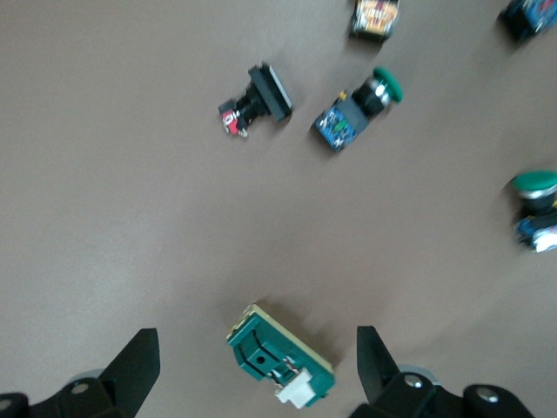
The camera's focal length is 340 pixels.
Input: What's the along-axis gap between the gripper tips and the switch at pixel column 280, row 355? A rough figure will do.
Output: The switch at pixel column 280, row 355: 16 cm.
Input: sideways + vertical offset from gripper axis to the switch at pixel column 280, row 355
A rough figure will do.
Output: Shift it 1 cm to the right and 10 cm down.
